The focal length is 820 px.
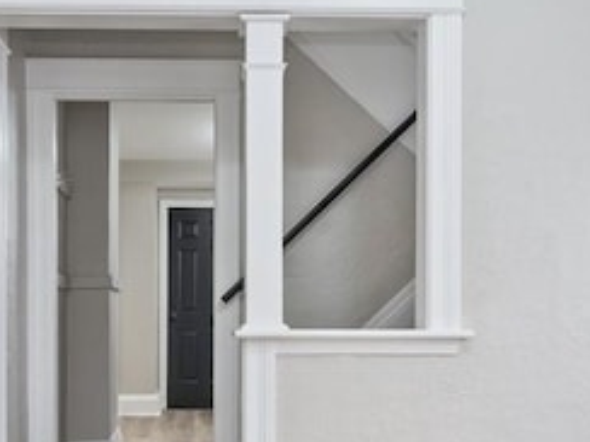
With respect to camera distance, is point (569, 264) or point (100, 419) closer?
point (569, 264)

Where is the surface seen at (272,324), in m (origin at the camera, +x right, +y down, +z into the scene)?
(-0.08, 0.35, 2.71)

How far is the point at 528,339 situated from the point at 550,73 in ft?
2.94

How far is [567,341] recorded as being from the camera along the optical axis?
9.27 feet

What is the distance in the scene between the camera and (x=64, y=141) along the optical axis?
4454mm

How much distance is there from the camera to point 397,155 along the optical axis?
11.1 feet

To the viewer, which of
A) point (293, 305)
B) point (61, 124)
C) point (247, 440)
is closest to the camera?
point (247, 440)

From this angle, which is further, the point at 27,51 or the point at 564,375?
the point at 27,51

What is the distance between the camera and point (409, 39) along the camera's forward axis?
3.34 m

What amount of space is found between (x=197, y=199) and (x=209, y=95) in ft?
13.6

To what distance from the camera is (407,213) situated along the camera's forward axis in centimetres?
338

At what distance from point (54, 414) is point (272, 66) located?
70.7 inches

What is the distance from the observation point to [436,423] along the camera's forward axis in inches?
108

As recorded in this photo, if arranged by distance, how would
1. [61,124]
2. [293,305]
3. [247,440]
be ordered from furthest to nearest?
1. [61,124]
2. [293,305]
3. [247,440]

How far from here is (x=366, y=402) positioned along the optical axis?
8.92 ft

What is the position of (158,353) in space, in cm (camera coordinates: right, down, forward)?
(-126, 122, 736)

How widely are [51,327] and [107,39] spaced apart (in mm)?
1266

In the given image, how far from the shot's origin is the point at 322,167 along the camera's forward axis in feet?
11.1

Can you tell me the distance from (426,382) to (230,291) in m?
1.06

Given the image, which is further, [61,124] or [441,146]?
[61,124]

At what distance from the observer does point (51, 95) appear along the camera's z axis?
11.7ft

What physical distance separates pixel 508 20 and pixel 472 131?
1.30ft

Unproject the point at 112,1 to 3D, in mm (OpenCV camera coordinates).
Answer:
(-609, -716, 2773)
